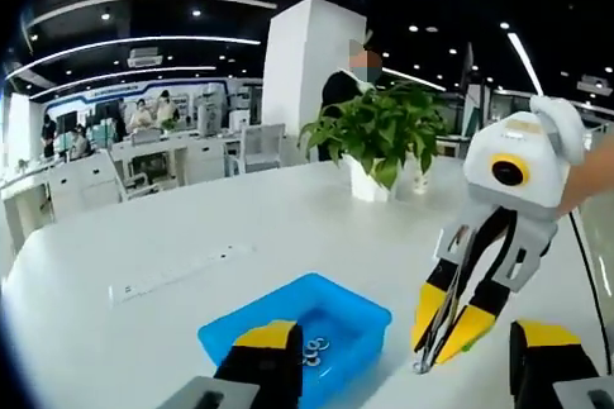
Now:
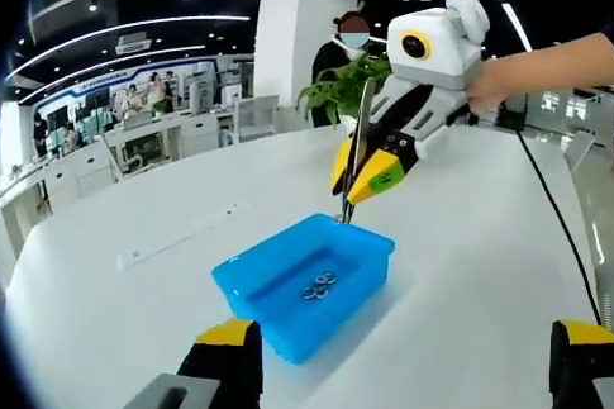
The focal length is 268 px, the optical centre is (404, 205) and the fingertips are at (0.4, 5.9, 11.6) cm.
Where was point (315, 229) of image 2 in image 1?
[309, 289]
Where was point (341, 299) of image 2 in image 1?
[334, 368]
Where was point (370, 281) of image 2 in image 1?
[365, 352]
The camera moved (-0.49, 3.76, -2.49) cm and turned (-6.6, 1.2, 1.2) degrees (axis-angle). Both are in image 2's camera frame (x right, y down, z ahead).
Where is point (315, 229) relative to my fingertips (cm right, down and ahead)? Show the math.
In image 1: (309, 289)
Lens distortion: too large to triangulate
Depth by eye ~ 33.2 cm
Right of the camera ~ -11.4 cm
Down from the camera ~ 3.1 cm
Offset = (right, down, depth) - fingertips = (-11.4, 3.1, 33.2) - (0.4, 5.9, 11.6) = (-11.8, -2.8, 21.6) cm
Is that point where the fingertips would close? no
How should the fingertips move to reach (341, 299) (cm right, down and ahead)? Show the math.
In image 1: (334, 368)
Lens distortion: too large to triangulate
Depth by eye ~ 22.6 cm
Right of the camera ~ -5.7 cm
Down from the camera ~ 8.5 cm
Offset = (right, down, depth) - fingertips = (-5.7, 8.5, 22.6) - (0.4, 5.9, 11.6) = (-6.1, 2.6, 11.0) cm
Is that point where the fingertips would close? no
